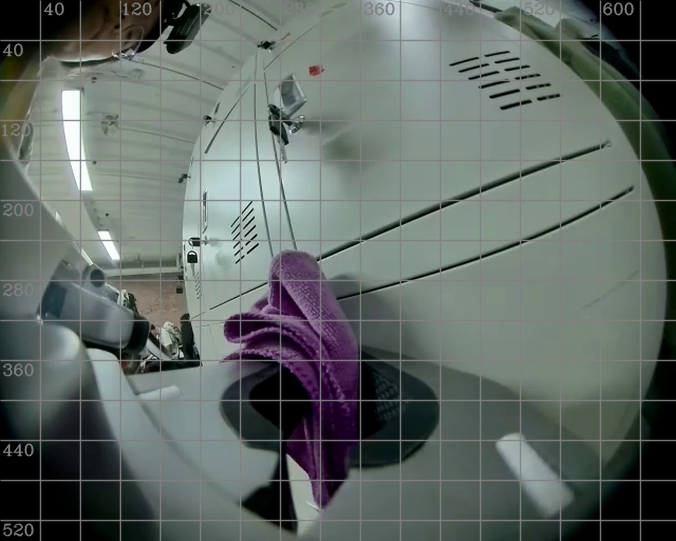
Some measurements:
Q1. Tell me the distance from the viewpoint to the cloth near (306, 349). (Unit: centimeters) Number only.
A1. 7.0

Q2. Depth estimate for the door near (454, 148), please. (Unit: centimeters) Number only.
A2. 6.5

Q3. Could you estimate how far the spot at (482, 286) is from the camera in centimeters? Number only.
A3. 6.4

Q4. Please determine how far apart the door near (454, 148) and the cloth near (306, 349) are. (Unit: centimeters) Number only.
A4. 13.3

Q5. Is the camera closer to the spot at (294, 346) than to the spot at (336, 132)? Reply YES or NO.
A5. YES

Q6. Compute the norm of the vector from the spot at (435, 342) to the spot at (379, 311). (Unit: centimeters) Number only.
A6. 3.7

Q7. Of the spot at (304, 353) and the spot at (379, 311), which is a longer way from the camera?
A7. spot at (379, 311)

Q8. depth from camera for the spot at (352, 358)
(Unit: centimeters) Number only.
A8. 7.5

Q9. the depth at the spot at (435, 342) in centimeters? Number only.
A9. 7.6

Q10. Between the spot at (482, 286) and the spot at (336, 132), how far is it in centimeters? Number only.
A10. 14.4

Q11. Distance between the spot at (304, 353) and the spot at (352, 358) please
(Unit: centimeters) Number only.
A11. 2.5

